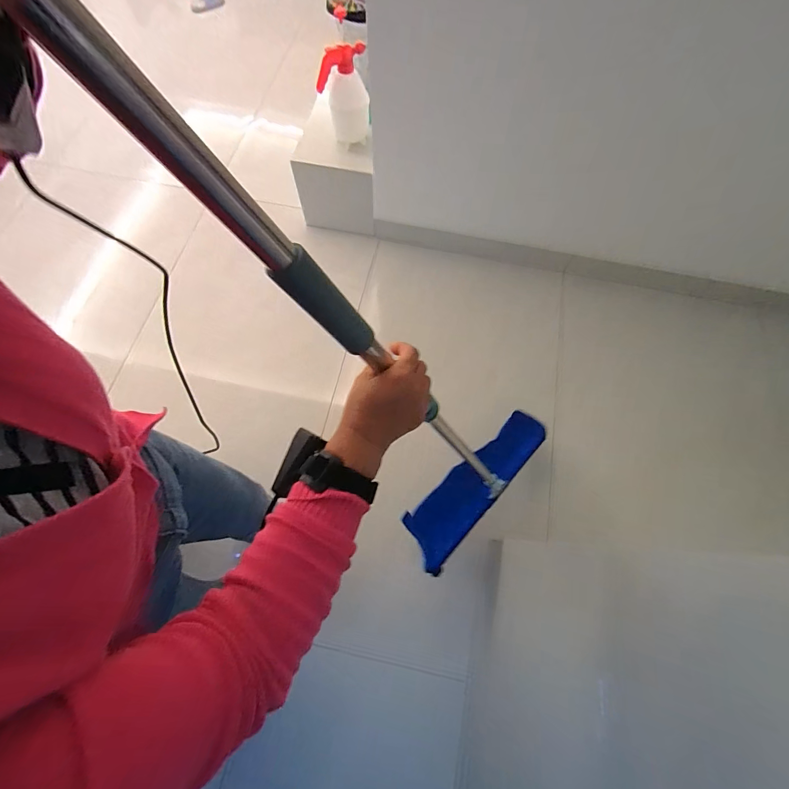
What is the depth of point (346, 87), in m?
1.030
